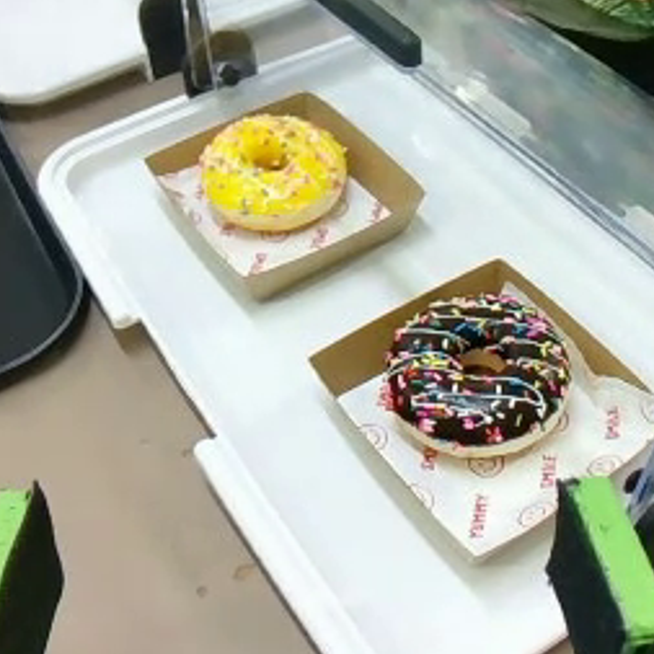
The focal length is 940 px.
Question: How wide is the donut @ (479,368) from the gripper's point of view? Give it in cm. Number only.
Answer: 9.1

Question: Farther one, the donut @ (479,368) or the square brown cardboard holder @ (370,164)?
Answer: square brown cardboard holder

